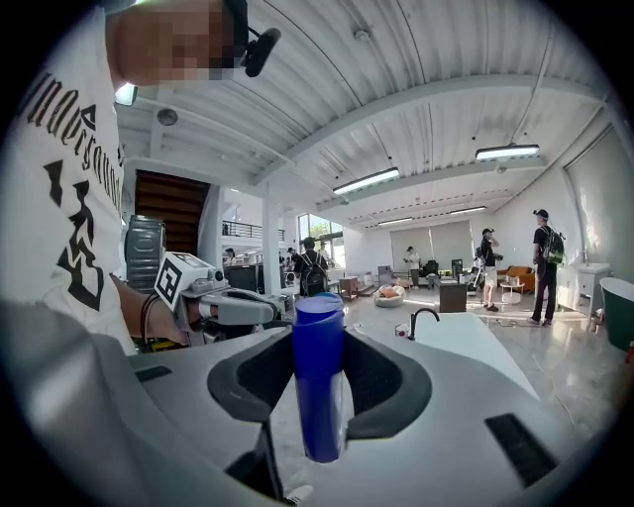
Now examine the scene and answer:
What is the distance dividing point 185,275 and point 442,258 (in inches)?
276.71

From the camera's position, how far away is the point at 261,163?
86.04 inches

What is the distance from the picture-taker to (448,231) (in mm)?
4833

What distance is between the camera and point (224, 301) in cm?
17.4

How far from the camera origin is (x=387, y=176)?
2.131 meters

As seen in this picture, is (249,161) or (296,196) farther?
(296,196)

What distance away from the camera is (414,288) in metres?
5.129

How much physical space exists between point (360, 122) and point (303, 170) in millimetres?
1429

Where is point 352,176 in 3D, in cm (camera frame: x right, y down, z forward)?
(66.5, -154.7, 275.9)

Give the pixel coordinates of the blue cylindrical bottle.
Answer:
(320, 376)

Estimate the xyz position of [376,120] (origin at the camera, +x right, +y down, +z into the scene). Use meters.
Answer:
(0.631, -1.456, 1.245)

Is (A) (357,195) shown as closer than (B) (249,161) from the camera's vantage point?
No

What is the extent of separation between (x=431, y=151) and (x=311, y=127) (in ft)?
6.386

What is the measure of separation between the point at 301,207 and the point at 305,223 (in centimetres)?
231.7

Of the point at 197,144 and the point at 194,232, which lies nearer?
the point at 197,144

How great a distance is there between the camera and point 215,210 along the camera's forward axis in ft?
7.339

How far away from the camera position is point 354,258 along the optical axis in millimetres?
6276

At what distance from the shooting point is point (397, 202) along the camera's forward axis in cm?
401.2
